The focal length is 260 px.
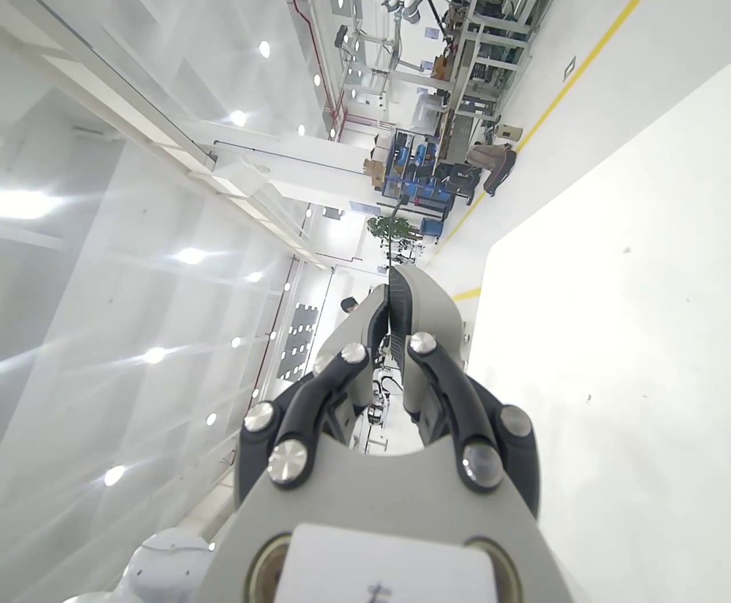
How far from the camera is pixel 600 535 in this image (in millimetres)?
286

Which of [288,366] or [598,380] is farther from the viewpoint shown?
[288,366]

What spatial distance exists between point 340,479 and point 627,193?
0.503 m

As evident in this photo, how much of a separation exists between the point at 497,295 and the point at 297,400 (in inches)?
28.32

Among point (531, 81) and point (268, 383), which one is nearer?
point (531, 81)

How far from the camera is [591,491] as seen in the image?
0.310m

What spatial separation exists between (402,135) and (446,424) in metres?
5.386

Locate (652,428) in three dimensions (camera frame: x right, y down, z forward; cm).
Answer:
(27.3, 15.1, 26.2)

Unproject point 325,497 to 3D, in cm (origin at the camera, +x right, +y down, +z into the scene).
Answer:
(-1.3, 4.7, 5.5)

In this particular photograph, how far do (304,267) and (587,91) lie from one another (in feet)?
23.650

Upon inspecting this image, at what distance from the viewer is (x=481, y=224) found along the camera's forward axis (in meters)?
3.198

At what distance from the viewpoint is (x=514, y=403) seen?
509 millimetres

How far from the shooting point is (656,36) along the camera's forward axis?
119.2 cm

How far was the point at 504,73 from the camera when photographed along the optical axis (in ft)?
10.862

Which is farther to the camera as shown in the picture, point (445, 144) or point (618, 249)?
point (445, 144)

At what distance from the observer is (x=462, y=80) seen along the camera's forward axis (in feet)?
10.965

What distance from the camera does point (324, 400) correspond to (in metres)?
0.075
